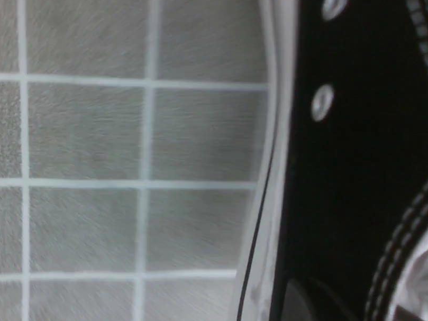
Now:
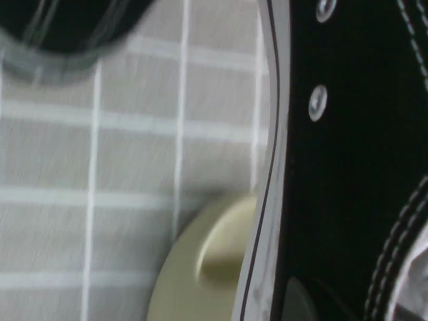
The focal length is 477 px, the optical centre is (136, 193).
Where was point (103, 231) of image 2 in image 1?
out of view
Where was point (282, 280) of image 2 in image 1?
on the gripper
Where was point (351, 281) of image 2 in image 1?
on the gripper
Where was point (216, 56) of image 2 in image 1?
out of view
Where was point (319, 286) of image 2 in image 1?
on the gripper
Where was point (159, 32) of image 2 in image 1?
out of view
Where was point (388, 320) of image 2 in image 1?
on the gripper
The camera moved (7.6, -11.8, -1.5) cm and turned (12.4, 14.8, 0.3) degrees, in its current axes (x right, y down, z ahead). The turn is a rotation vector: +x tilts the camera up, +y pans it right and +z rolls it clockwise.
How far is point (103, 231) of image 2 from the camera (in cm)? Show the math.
In image 1: out of view, so can't triangulate
Depth by eye ≈ 24.6 cm
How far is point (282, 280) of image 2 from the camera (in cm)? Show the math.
In image 1: it moves with the camera, so can't triangulate
Depth by eye ≈ 11.8 cm
